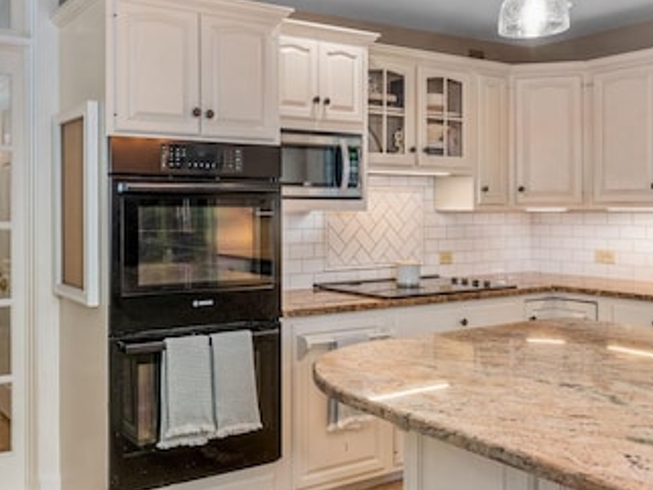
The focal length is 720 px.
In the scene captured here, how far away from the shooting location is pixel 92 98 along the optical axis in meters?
2.80

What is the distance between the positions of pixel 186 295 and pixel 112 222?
422 millimetres

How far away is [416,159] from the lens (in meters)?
4.15

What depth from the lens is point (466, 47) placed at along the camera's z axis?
190 inches

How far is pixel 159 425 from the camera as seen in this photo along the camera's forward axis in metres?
2.79

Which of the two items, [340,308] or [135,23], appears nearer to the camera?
[135,23]

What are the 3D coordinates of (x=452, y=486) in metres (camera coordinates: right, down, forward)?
(0.31, 0.60, 1.87)

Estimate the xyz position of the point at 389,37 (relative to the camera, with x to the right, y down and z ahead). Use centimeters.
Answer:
(37, -127, 440)

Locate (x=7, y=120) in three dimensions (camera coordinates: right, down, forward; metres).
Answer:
(-1.47, -0.57, 3.14)

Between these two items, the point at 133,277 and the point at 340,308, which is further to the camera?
the point at 340,308

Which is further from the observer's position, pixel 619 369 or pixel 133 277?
pixel 133 277

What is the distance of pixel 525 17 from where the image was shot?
2.15 m

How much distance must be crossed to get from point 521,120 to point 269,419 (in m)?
2.59

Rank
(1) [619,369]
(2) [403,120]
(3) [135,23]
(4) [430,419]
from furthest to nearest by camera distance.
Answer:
(2) [403,120] → (3) [135,23] → (1) [619,369] → (4) [430,419]

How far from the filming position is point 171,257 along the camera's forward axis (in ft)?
9.28

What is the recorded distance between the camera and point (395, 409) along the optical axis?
1.53 meters

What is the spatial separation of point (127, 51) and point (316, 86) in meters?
1.13

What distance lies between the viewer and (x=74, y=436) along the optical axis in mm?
3077

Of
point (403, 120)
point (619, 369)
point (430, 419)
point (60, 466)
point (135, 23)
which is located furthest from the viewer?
point (403, 120)

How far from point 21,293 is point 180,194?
3.30 feet

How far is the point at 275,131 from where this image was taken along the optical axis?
3.09 m

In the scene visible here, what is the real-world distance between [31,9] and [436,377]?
2.54 metres

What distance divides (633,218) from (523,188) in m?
0.70
